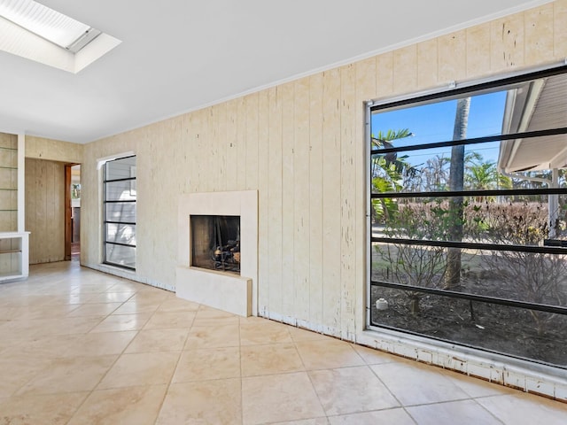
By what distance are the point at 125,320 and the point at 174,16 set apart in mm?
2818

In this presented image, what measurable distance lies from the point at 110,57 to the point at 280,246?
2.27m

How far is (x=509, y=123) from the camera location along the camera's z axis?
2.02m

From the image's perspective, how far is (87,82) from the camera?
3.02 meters

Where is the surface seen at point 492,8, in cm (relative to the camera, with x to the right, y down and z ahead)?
(134, -132, 190)

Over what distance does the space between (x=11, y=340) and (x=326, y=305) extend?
277cm

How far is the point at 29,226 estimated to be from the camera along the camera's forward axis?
19.8 ft

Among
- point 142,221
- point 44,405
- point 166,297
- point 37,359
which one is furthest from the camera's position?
point 142,221

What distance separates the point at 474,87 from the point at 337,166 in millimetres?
1134

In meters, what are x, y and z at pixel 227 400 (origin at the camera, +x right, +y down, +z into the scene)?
(-0.34, 1.14, 1.79)

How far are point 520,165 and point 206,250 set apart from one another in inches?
133

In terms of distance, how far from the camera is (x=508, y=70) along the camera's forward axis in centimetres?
196

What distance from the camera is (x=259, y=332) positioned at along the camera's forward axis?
2.77m

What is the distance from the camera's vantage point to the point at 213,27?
2.11 m

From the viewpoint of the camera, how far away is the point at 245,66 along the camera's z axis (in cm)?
271

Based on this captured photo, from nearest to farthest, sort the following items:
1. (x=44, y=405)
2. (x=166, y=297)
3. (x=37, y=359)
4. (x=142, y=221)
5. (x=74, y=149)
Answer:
(x=44, y=405) → (x=37, y=359) → (x=166, y=297) → (x=142, y=221) → (x=74, y=149)

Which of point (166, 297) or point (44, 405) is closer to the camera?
point (44, 405)

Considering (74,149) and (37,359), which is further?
(74,149)

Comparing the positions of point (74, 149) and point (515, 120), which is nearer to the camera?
point (515, 120)

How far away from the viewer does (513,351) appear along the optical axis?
2.04 metres

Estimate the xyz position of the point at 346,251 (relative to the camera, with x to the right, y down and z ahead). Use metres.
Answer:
(0.55, 0.34, 2.57)

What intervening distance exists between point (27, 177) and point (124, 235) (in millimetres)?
2829

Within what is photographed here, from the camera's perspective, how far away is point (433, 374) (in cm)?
207
